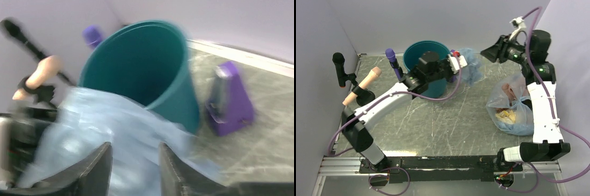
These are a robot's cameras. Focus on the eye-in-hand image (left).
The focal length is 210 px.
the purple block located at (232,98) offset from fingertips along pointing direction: 24 centimeters
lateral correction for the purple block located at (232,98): Right
